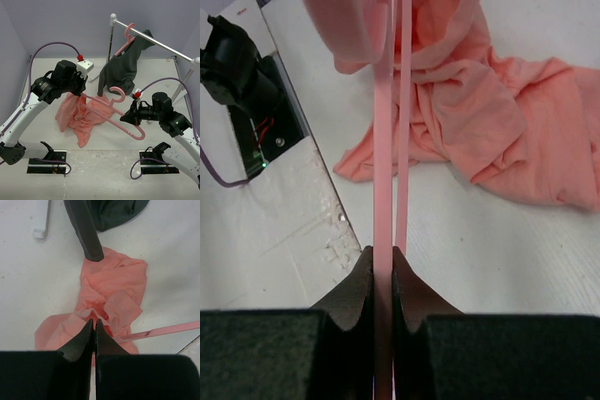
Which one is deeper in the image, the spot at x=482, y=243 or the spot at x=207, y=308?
the spot at x=207, y=308

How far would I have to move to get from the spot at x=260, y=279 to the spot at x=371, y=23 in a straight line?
42.5 cm

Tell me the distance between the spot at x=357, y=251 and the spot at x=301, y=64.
33.7 cm

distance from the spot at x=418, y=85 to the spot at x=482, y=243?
19.6 cm

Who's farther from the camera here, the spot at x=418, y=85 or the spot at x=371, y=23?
the spot at x=418, y=85

